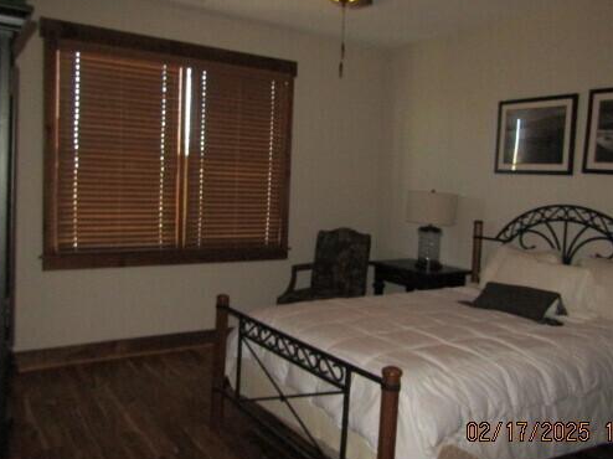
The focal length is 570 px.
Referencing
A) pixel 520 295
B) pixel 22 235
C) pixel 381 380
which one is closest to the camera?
pixel 381 380

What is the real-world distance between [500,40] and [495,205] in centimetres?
128

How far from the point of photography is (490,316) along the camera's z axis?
3.15 m

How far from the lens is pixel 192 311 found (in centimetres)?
469

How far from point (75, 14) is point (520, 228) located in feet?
11.6

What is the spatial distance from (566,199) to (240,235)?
255cm

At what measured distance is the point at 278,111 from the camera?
4893 mm

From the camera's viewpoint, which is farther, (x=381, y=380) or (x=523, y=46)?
(x=523, y=46)

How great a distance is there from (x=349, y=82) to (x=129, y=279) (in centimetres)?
264

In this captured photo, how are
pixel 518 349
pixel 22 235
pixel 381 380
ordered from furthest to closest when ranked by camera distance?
pixel 22 235 > pixel 518 349 > pixel 381 380

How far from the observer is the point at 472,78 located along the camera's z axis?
15.1ft

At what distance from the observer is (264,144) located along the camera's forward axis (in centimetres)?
484

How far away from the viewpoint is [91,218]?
415 centimetres

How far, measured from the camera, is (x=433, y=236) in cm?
475

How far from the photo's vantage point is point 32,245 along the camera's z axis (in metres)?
4.00

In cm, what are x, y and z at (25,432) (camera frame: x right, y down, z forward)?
(-150, 108, 309)

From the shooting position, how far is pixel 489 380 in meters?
2.29

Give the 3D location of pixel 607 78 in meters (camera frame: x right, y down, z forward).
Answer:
(1.95, -0.98, 3.62)

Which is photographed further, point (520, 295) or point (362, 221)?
point (362, 221)

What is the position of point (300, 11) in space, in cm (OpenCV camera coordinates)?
(-4, -168, 436)

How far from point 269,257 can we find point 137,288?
3.78ft

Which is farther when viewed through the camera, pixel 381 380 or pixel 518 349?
pixel 518 349

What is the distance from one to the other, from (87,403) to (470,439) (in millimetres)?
2366
